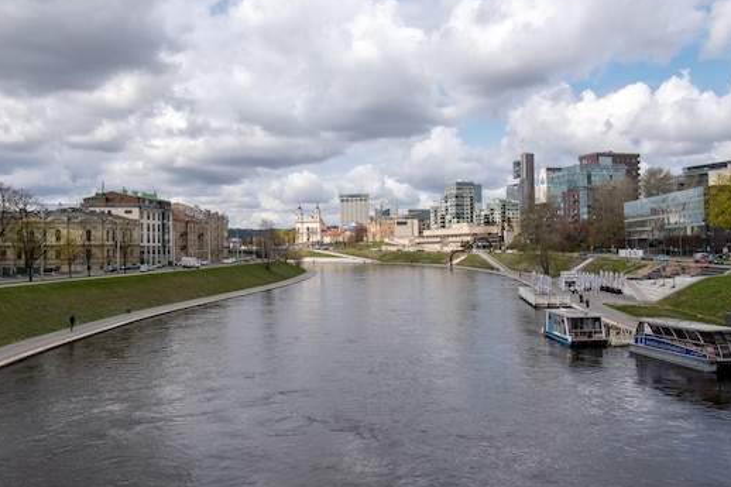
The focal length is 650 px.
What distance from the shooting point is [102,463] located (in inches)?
1081

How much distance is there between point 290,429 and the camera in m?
32.0

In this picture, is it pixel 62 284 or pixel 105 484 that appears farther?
pixel 62 284

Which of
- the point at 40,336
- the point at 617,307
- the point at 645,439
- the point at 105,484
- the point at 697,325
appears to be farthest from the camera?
the point at 617,307

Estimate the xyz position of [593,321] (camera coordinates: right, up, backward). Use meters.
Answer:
(20.07, -6.83, -56.93)

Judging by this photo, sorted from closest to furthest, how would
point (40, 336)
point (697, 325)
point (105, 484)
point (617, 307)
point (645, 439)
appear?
point (105, 484)
point (645, 439)
point (697, 325)
point (40, 336)
point (617, 307)

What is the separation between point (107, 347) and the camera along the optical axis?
5603cm

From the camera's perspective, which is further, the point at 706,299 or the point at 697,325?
the point at 706,299

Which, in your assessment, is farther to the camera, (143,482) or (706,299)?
(706,299)

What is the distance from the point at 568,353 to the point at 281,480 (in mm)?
34073

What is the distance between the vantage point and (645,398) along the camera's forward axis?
37973 millimetres

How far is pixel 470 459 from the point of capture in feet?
91.1

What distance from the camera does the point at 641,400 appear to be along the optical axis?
3763 cm

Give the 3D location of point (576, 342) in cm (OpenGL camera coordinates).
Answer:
(1799, -842, -5515)

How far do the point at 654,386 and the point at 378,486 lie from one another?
24.0 meters

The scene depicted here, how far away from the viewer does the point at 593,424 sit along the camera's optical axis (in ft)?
108

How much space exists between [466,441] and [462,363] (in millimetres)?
18120

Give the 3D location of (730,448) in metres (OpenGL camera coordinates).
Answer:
(16.36, -9.17, -29.07)

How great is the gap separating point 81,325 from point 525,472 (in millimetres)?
54195

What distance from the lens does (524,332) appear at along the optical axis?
64881 mm

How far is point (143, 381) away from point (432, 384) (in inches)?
751

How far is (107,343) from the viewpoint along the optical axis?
58.3m

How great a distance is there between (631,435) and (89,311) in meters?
61.4
